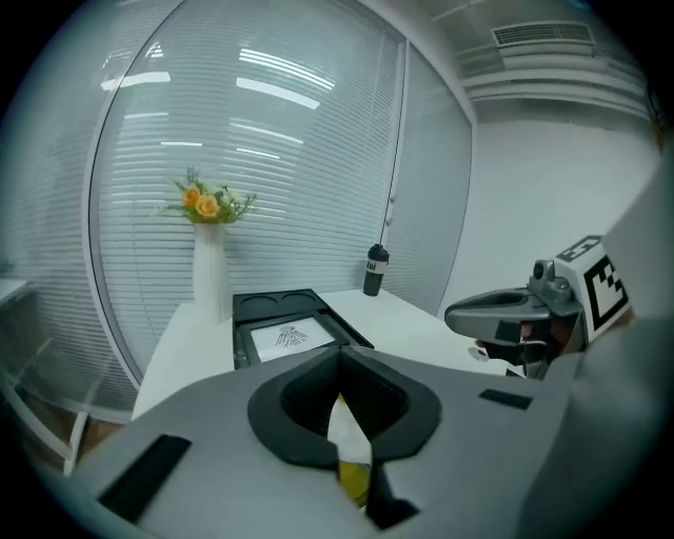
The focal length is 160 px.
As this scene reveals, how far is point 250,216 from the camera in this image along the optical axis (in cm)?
41.5

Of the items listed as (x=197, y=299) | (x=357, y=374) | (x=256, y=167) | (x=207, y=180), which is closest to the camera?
(x=357, y=374)

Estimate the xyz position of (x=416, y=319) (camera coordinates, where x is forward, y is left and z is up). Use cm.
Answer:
(49.6, -26.8, -17.3)

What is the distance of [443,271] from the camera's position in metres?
1.191

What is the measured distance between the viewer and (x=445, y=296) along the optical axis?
1.333 m

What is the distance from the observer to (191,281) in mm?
364

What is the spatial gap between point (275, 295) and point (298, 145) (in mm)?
453

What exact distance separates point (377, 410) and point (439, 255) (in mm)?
1264

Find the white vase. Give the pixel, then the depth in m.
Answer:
(210, 275), 0.295 m

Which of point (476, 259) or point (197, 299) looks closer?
point (197, 299)

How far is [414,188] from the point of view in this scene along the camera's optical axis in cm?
73.4

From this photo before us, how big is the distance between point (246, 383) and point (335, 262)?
0.568 m

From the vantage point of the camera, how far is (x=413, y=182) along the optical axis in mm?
717

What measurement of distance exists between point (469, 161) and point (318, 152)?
1534mm

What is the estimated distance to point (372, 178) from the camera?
592 mm

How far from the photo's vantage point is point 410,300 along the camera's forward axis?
0.999 m

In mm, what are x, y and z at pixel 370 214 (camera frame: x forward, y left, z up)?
(638, -135, 230)

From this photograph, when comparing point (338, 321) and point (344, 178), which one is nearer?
point (338, 321)
